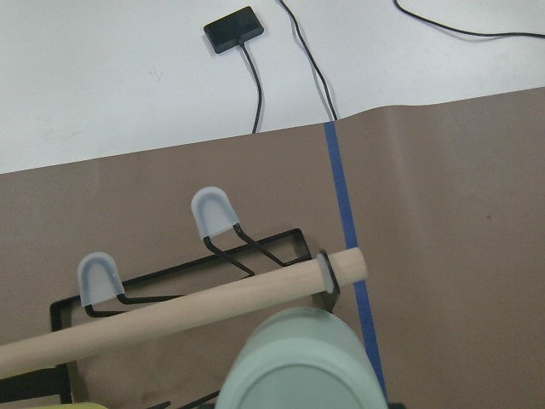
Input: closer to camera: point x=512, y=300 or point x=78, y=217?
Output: Point x=512, y=300.
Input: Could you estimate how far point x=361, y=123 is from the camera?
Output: Roughly 376 mm.
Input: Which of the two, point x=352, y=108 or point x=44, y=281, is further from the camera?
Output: Point x=352, y=108.
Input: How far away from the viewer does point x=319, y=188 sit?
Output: Roughly 364 mm.
